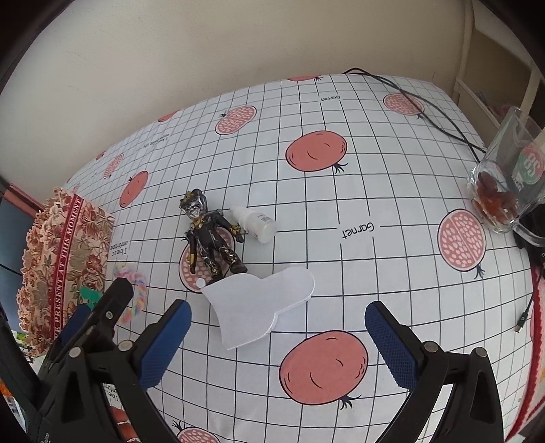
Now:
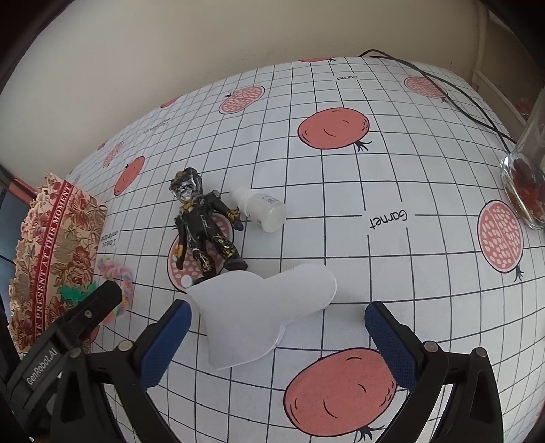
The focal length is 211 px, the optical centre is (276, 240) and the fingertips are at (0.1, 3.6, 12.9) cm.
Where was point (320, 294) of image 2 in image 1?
[303, 290]
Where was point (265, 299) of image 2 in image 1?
[262, 294]
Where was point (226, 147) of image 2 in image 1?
[224, 167]
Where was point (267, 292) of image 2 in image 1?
[263, 290]
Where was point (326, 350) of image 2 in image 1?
[310, 333]
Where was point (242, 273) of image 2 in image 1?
[244, 275]
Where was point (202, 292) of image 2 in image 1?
[212, 291]
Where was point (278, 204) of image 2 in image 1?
[270, 222]
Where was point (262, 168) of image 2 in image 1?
[256, 188]
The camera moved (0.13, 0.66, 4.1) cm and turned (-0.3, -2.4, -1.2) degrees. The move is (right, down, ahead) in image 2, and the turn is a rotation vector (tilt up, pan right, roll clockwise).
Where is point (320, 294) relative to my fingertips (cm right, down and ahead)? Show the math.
Match in image 1: (303, 290)
Lens distortion: small
With the camera's turn undone = (303, 290) rotated by (0.3, 2.4, 1.2) degrees = (311, 290)
Shift in x = 311 - 320 = -9 px, too small to triangulate
Depth by eye ≈ 10.7 cm
Right of the camera ≈ 2.3 cm
Down from the camera ≈ 2.9 cm
Offset = (right, down, depth) - fingertips = (2.3, 2.9, 10.7) - (0.1, 3.6, 12.9) = (2.2, -0.7, -2.2) cm
Between the fingers? maybe
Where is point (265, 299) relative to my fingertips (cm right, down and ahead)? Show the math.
Match in image 1: (262, 294)
Lens distortion: small
With the camera's turn undone = (262, 294) rotated by (0.3, 2.4, 1.2) degrees = (270, 293)
Shift in y = 293 - 299 = -6 px, too small to triangulate
Depth by eye ≈ 11.1 cm
Right of the camera = (x - centre x) * depth / focal length = (265 - 276) * 11.1 / 211 = -0.6 cm
Down from the camera = (y - centre y) * depth / focal length = (299 - 240) * 11.1 / 211 = 3.1 cm
Offset = (right, down, depth) - fingertips = (-0.6, 3.1, 11.1) - (0.1, 3.6, 12.9) = (-0.7, -0.5, -1.8) cm
Between the fingers? yes
